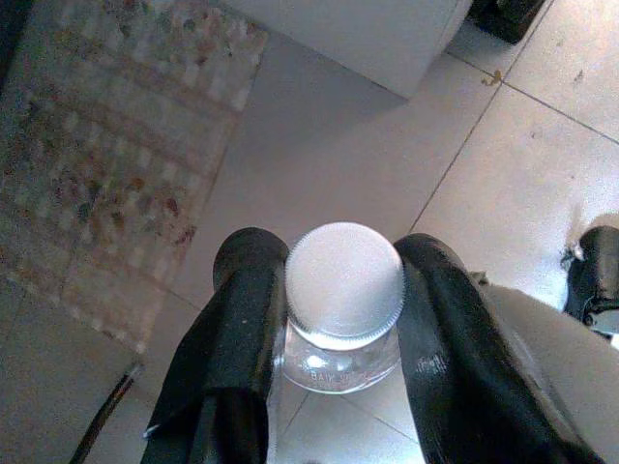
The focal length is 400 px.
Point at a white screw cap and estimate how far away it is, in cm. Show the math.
Pixel: (343, 284)
Endpoints: (344, 222), (344, 350)
Apparent size = 350 - 222 = 128 px
True size ≈ 2.9 cm
Distance from the camera = focal length × true size / apparent size = 400 × 2.9 / 128 = 9.1 cm
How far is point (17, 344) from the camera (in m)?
0.839
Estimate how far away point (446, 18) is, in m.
0.316
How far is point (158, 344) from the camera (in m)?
0.790
